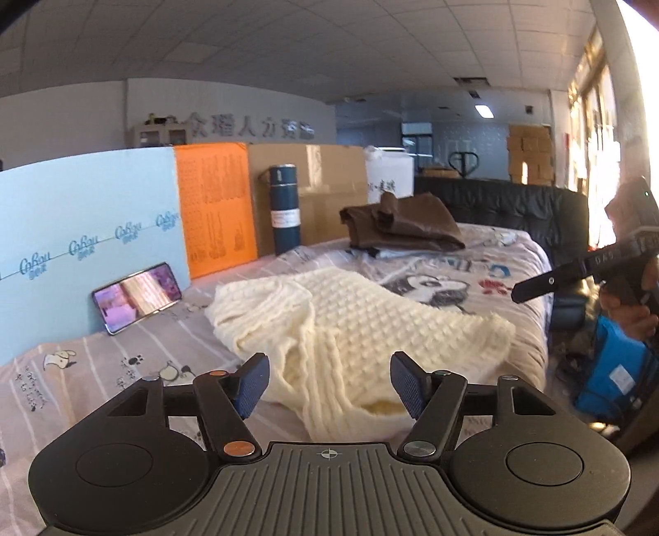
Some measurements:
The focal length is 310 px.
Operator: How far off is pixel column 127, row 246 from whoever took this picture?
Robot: Around 16.5 in.
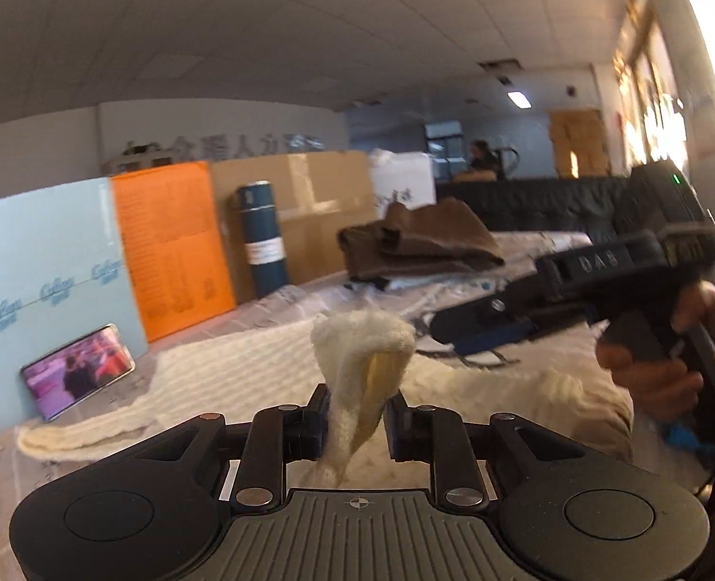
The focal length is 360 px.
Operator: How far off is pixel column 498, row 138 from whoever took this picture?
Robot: Around 209.5 in.
